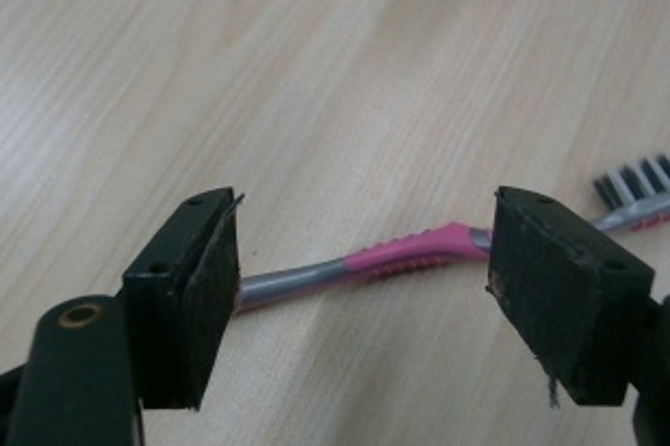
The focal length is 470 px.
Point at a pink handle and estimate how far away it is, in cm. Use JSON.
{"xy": [439, 245], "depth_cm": 13.5}
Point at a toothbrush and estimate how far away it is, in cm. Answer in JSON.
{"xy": [660, 189], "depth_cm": 13.7}
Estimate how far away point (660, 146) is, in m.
0.144
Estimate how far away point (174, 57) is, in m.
0.195
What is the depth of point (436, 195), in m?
0.151
